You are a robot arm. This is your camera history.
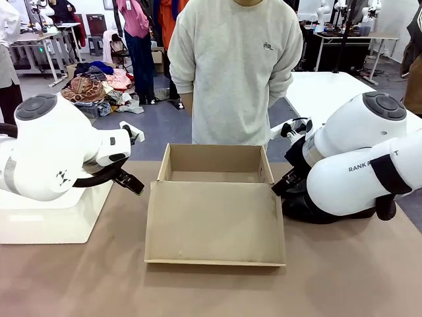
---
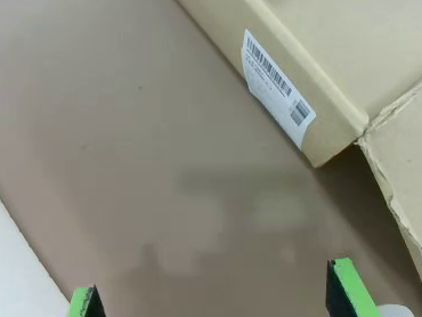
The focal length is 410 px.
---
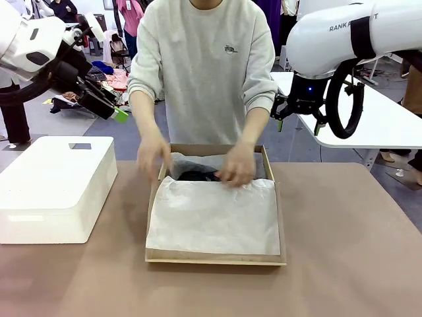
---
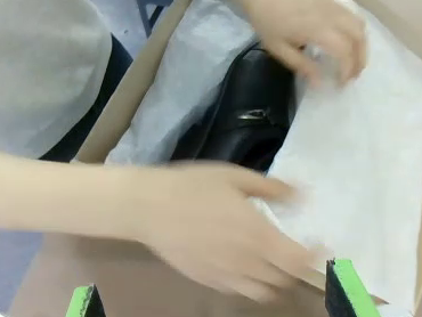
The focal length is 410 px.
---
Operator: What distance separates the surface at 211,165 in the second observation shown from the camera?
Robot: 26.9 centimeters
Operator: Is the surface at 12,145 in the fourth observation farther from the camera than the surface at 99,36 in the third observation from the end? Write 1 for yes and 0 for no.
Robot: 1
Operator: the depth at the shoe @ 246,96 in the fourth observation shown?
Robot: 48.2 centimeters
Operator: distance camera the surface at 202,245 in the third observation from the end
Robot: 26.4 centimeters
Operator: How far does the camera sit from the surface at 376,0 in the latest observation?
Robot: 47.5 centimeters
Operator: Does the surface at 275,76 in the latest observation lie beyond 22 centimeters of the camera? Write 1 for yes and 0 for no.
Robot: 1
